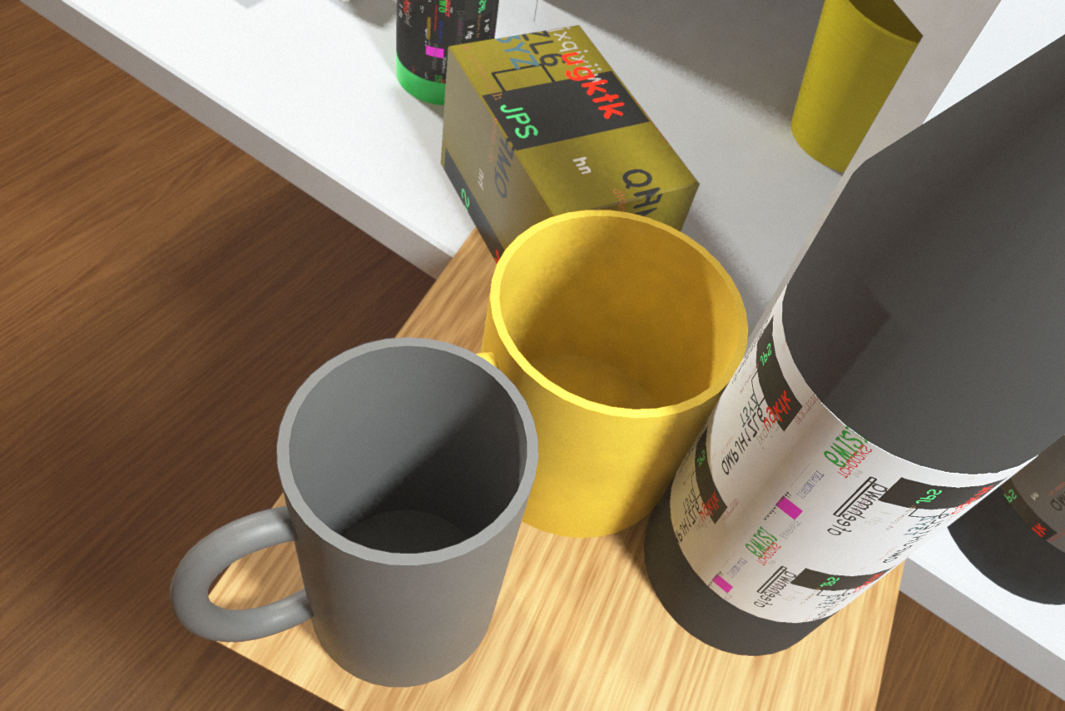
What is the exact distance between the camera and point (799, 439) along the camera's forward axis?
0.739 feet

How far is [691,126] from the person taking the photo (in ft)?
1.569

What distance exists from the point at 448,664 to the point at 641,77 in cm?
34.5

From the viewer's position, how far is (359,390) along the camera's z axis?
0.258 metres

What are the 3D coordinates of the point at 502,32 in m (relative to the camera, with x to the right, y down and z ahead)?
(-0.018, -0.199, 0.533)

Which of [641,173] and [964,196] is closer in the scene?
[964,196]

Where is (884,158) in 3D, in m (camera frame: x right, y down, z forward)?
(0.080, -0.045, 0.197)

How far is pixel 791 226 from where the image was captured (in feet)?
1.454

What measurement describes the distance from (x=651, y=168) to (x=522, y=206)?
5.7 cm

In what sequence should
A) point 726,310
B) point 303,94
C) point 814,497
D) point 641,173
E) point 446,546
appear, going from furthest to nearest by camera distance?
point 303,94
point 641,173
point 446,546
point 726,310
point 814,497

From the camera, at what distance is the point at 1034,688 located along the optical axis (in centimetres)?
113.1

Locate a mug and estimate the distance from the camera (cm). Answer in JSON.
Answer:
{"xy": [389, 487], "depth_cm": 32.0}

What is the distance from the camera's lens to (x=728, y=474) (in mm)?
262

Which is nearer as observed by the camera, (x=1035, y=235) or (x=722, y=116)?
(x=1035, y=235)

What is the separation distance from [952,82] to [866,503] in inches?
4.54

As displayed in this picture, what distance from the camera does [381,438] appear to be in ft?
0.945

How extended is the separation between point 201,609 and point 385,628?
0.052 m

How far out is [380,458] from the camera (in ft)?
0.982
